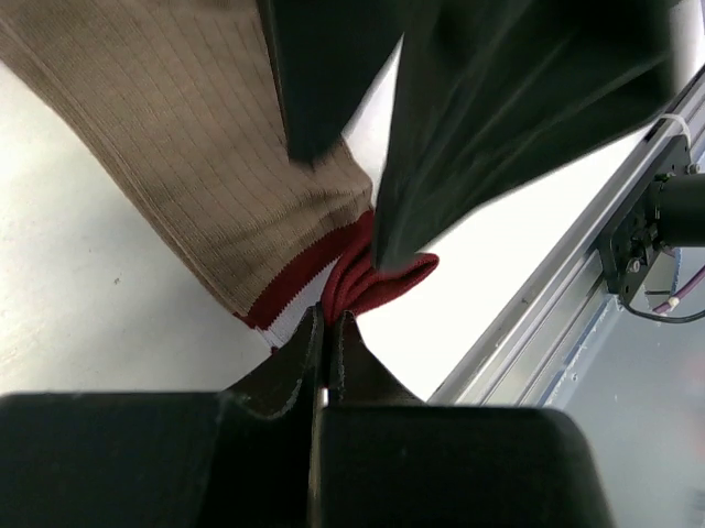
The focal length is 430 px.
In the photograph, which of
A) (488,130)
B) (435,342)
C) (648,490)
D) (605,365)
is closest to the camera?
(488,130)

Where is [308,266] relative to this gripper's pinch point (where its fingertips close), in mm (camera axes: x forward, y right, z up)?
(20, -11, 18)

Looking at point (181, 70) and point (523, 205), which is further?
point (523, 205)

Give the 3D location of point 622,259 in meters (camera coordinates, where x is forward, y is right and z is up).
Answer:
(0.339, 0.216, 0.006)

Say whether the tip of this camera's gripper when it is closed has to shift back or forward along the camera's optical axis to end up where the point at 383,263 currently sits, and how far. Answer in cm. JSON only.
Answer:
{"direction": "back", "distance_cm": 3.2}

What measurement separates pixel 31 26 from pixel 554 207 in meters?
0.29

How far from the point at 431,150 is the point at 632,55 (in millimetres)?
39

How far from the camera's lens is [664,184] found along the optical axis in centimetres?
36.4

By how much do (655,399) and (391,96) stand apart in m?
0.43

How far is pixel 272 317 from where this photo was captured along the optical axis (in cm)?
16.2

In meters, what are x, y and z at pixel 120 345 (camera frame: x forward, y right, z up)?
(0.137, -0.074, -0.025)

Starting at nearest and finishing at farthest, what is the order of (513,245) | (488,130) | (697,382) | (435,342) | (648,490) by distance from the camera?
1. (488,130)
2. (435,342)
3. (513,245)
4. (648,490)
5. (697,382)

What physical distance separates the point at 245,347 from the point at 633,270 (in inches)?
12.89

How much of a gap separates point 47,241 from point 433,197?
0.361 ft

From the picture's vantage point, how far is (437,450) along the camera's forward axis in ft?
0.10

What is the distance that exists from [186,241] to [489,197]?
0.10 m

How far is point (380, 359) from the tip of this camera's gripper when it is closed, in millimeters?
64

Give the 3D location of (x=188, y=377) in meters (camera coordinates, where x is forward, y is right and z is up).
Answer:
(0.150, -0.057, -0.039)

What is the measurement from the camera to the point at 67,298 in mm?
127

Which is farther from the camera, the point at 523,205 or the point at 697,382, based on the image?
the point at 697,382

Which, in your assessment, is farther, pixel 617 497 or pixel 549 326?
pixel 617 497

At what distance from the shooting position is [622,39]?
76 mm

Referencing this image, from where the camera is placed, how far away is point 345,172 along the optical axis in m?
0.18

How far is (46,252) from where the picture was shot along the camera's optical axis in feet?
0.41

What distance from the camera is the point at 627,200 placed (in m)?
0.35

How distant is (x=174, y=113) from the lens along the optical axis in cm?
14.3

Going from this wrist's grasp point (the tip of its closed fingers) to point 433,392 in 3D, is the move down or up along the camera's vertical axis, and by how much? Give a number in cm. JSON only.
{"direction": "down", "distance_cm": 4.9}
